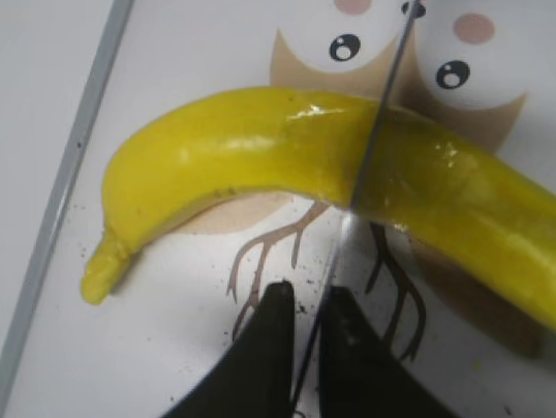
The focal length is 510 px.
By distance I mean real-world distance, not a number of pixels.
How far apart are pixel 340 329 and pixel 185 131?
68mm

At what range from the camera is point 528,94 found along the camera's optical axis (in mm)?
150

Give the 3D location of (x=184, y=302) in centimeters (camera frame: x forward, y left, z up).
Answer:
(16.7, 3.0, -3.0)

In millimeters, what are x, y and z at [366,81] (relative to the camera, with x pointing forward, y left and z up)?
(157, -28, 40)

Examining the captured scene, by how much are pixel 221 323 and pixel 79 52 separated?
10.3cm

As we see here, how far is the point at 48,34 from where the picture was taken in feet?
0.584

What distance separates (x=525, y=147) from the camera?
150 millimetres

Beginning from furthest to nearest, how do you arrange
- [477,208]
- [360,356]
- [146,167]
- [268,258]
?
1. [268,258]
2. [146,167]
3. [477,208]
4. [360,356]

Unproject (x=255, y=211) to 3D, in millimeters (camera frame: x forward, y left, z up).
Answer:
(163, 7, -1)

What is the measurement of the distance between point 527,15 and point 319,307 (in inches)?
4.45

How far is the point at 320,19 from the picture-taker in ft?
0.522

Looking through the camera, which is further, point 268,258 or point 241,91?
point 268,258

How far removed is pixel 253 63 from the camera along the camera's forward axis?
6.42 inches

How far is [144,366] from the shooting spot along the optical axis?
0.170 m

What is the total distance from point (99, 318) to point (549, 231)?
137mm

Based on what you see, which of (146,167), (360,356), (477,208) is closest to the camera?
(360,356)

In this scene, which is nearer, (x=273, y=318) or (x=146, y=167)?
(x=273, y=318)

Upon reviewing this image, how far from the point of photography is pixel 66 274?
0.173 m

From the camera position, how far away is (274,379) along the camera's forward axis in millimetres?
82

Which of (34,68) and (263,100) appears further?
(34,68)

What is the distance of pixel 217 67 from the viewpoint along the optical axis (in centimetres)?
16.5

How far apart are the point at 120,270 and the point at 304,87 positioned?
0.262 feet
